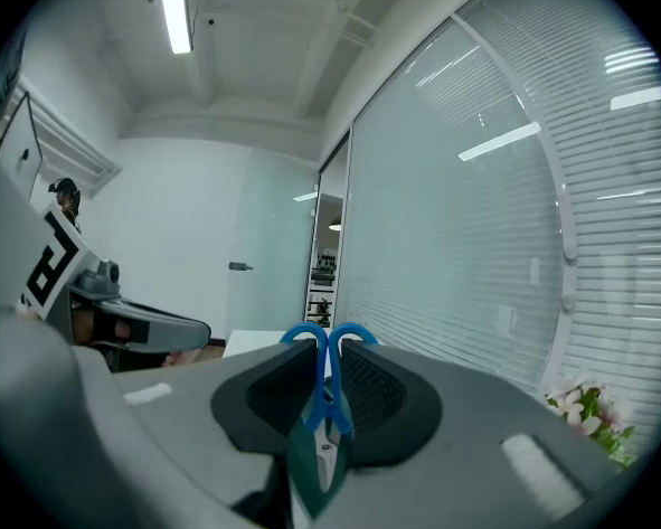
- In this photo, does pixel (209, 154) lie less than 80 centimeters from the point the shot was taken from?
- no
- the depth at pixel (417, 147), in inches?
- 24 inches
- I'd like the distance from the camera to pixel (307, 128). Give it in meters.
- 2.25 meters
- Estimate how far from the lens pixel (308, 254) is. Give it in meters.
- 2.14 meters
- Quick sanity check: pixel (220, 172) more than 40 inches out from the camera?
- yes
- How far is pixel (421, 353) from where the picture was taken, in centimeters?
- 54 centimeters
